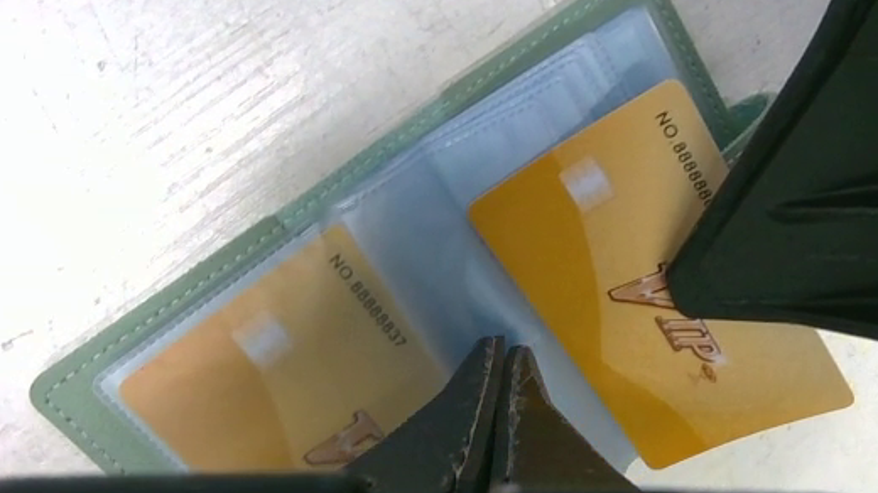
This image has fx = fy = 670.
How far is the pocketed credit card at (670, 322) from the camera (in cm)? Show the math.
Physical span ≈ 7.9 cm
Opposite edges: (570, 139), (733, 438)
Span in the image = √((733 - 570)² + (438 - 139)²) = 341 px
Distance = focal length × physical span / span in the image = 670 × 7.9 / 341 = 15.5 cm
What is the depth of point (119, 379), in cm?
13.4
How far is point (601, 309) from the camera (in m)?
0.151
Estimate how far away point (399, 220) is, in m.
0.140
